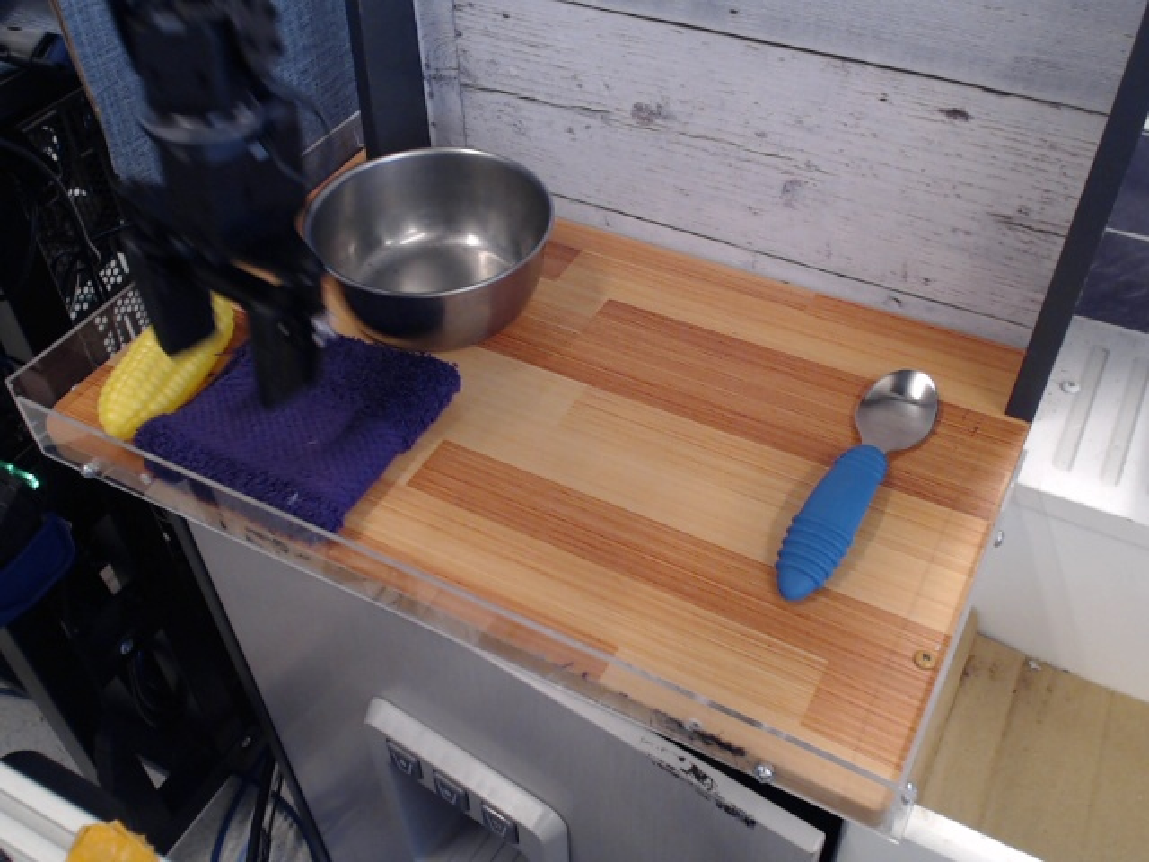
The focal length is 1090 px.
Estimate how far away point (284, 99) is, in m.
0.402
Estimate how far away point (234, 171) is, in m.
0.388
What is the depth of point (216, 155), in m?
0.379
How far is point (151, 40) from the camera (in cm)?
35.7
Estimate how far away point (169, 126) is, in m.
0.372
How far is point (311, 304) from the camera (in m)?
0.401
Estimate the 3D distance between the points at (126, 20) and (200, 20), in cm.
2.6
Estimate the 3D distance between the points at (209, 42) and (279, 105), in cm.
4.3
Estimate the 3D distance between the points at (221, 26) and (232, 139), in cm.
3.7
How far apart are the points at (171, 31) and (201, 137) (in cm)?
3.4
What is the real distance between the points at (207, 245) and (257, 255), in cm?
2.0
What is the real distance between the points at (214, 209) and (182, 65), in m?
0.050
